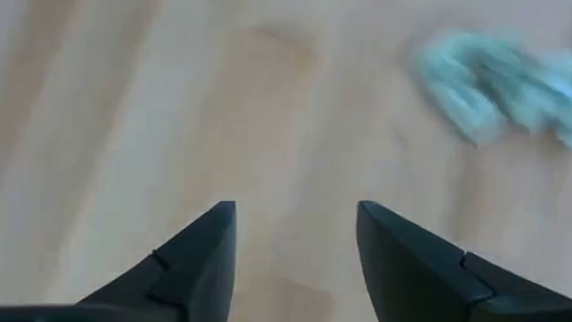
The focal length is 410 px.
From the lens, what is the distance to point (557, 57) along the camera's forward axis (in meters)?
0.23

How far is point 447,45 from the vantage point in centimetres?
22.7

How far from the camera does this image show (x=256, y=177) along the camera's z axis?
21.3 cm

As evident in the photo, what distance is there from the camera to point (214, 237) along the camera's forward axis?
83mm

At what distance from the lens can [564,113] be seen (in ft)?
0.73

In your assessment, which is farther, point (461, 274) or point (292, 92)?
point (292, 92)

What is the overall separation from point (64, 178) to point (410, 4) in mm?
211

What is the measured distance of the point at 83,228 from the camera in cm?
20.3

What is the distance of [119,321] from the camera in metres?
0.04

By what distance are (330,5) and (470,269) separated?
0.632 feet

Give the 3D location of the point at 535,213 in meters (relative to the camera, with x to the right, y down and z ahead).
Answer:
(0.127, 0.026, 0.217)

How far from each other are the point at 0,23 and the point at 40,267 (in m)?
0.14

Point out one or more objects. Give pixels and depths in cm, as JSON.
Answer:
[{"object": "heaps", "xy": [511, 87], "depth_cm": 22.2}]

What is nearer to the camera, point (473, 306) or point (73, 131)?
point (473, 306)

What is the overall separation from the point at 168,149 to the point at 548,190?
197 mm

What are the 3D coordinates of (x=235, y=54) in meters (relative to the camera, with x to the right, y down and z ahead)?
(-0.028, -0.059, 0.225)

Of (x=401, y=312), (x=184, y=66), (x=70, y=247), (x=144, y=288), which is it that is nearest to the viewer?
(x=144, y=288)

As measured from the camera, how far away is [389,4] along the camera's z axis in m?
0.24
